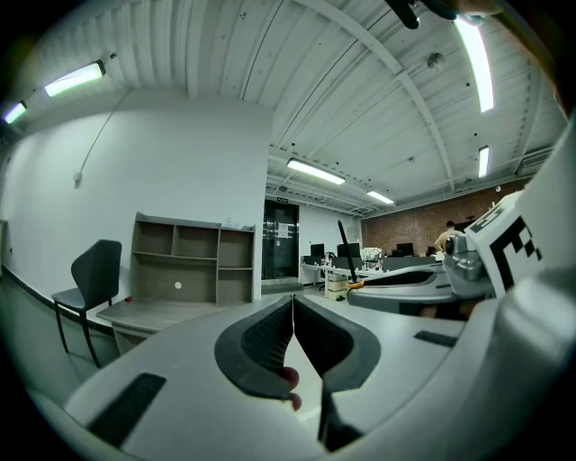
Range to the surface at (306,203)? 414.5 centimeters
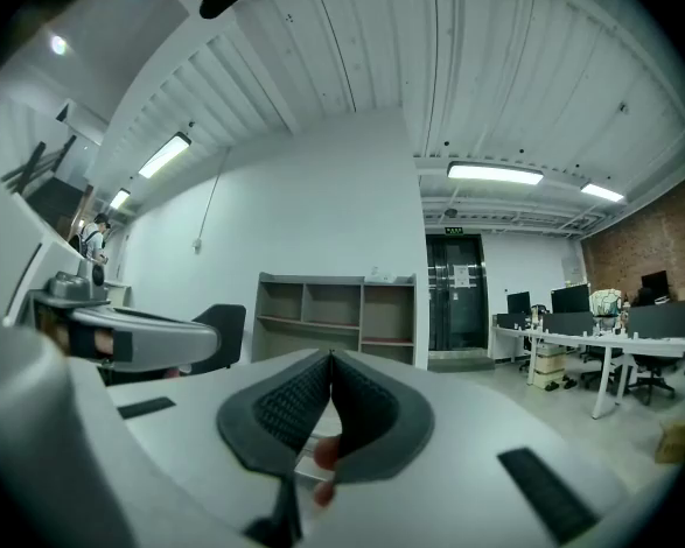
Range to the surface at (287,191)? 123.8 centimeters
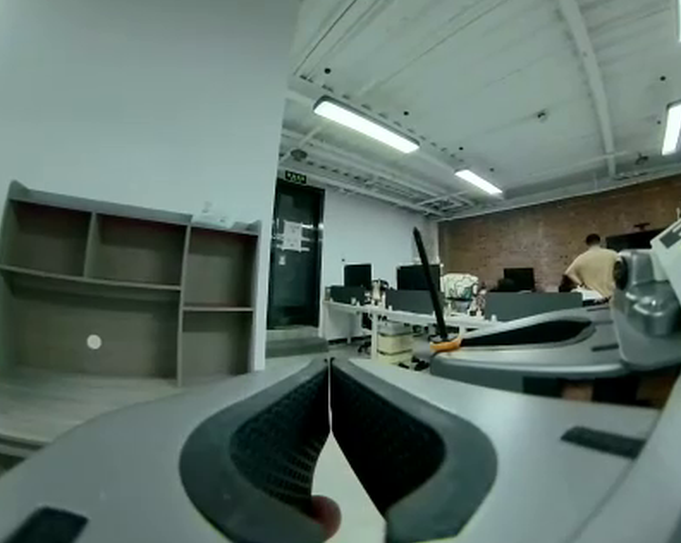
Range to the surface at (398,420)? 7.7 centimeters
